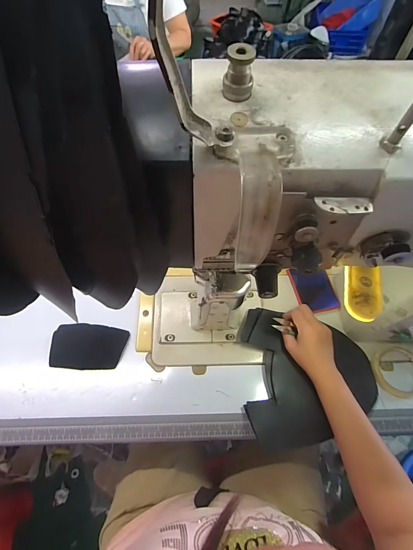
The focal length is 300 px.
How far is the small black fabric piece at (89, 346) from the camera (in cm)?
55.4
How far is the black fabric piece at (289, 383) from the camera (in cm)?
51.8
